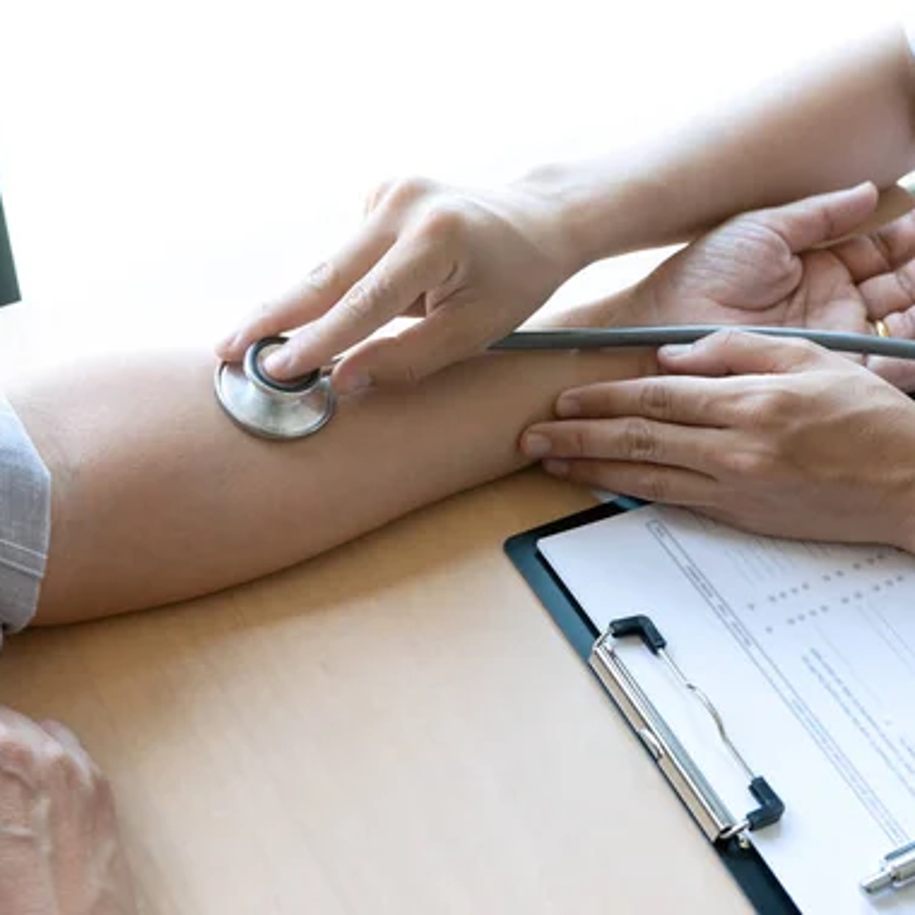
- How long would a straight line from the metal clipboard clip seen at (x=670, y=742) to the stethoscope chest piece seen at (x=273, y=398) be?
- 212 mm.
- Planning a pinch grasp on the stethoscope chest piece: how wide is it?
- 48 mm.
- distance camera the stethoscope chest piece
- 795 mm.
